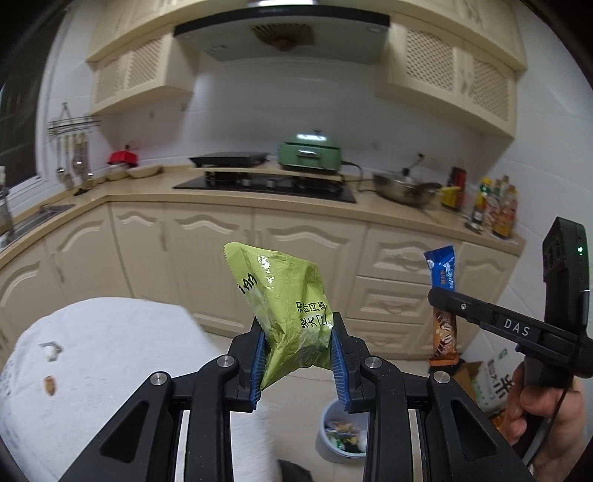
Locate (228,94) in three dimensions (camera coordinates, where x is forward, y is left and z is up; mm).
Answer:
(1101, 408, 969)

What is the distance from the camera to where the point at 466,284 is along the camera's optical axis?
89.3cm

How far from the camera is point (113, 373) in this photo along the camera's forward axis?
0.641ft

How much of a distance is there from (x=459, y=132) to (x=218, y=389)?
159.9 cm

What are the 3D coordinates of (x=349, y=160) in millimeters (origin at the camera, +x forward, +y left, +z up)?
(1231, -292, 555)

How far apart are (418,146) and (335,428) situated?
144.2 centimetres

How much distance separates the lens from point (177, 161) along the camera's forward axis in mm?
1314

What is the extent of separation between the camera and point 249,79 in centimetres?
104.8

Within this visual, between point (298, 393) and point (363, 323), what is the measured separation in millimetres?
443

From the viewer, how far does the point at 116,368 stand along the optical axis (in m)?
0.203

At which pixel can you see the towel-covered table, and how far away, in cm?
[111, 334], 24.7 cm

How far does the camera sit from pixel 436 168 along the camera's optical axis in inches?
46.04

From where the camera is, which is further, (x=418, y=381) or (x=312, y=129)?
(x=312, y=129)

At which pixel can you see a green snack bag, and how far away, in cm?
[285,312], 9.2 cm

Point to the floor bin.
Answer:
[333, 444]

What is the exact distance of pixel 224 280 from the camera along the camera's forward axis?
1045 millimetres

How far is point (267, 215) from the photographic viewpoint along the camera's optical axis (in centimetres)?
87.0

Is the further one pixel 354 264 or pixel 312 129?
pixel 312 129

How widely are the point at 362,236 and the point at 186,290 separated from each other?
881 mm

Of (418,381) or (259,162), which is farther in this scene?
(259,162)
